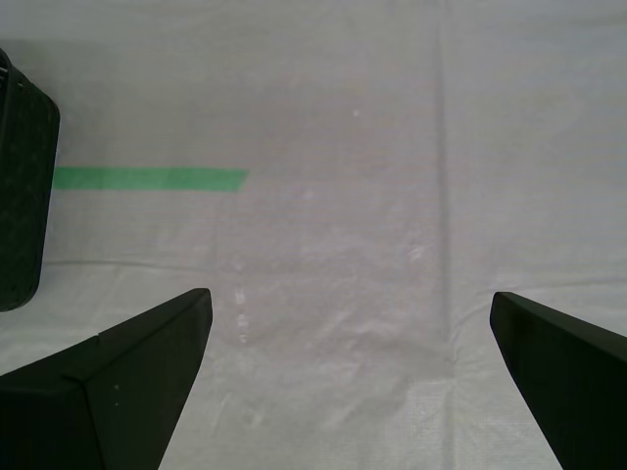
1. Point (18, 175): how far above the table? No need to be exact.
37 mm.
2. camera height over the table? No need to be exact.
302 mm.
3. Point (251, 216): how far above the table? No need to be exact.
0 mm.
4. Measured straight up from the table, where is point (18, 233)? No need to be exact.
29 mm.
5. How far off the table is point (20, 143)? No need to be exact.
39 mm.
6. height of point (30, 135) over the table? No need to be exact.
31 mm.
